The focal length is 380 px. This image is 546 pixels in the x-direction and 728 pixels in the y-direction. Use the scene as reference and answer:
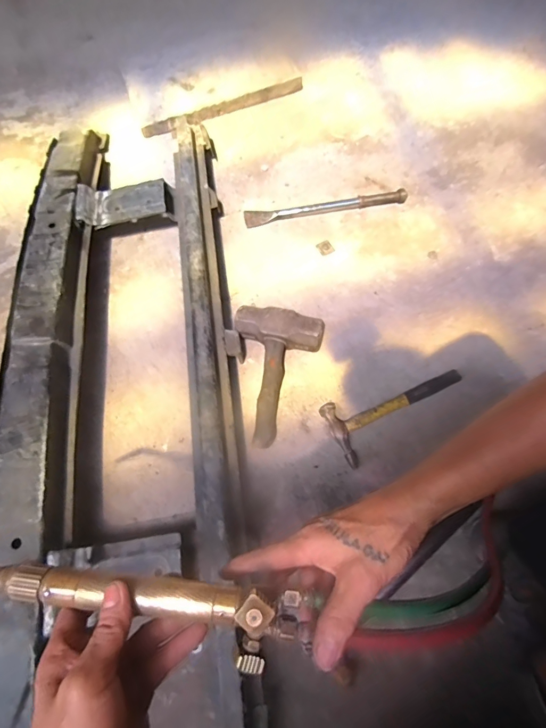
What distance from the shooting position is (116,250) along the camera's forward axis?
83.3 cm

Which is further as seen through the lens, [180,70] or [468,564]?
[180,70]

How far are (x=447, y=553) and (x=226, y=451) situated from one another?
1.194ft

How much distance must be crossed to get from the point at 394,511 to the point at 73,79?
4.593 ft

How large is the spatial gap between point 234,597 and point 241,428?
37.7cm

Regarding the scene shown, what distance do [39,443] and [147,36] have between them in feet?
3.958

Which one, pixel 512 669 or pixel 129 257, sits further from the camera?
pixel 129 257

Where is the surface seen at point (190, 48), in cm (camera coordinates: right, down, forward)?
(-22.8, -87.5, 105.9)

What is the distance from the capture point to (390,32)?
1105 millimetres

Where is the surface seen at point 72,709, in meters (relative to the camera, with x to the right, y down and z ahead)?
(-0.115, 0.197, 0.218)

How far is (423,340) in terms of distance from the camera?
2.335 ft

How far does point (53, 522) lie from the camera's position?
20.84 inches

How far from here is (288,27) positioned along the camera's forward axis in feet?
3.570

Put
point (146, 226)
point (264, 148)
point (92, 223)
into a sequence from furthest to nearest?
point (264, 148) → point (146, 226) → point (92, 223)

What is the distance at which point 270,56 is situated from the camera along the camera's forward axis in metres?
1.033

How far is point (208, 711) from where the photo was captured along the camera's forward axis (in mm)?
505

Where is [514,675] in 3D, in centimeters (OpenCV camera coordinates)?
(32.0, 41.1, 50.5)

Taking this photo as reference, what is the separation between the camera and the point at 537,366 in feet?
2.158

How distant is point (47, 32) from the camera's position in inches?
47.35

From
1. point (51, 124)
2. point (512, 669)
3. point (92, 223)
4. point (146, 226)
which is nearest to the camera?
point (512, 669)

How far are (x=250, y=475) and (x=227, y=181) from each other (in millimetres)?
675

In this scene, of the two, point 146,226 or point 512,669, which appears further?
point 146,226

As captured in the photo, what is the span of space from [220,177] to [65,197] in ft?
1.124
